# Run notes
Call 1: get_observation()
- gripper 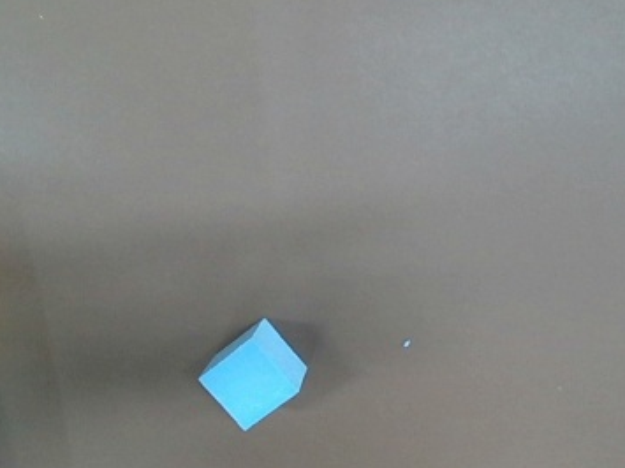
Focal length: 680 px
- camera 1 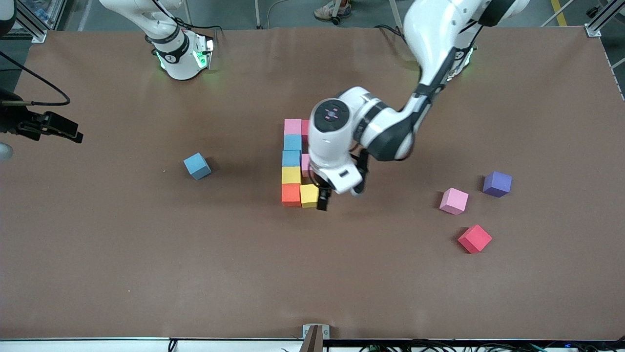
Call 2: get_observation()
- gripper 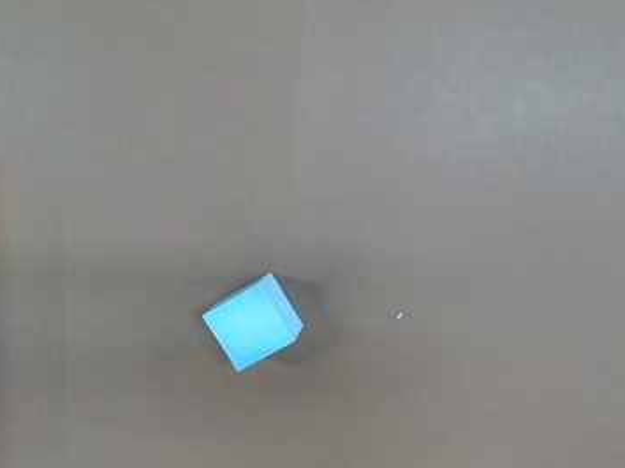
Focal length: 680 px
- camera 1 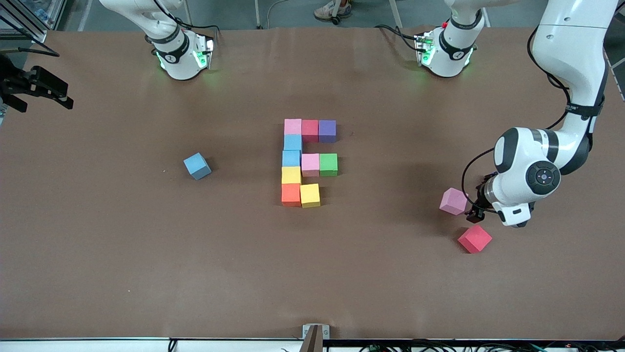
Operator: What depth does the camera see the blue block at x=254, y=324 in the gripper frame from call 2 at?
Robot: 23.5 inches
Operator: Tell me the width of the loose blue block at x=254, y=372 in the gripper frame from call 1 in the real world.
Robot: 3.0 inches
